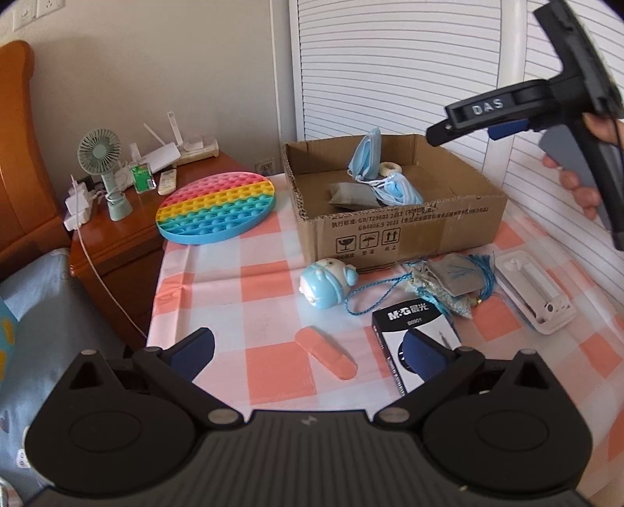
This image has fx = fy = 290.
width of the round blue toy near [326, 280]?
43 mm wide.
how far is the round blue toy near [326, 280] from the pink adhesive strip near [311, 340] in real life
approx 56 mm
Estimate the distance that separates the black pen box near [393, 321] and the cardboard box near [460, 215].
Around 147 mm.
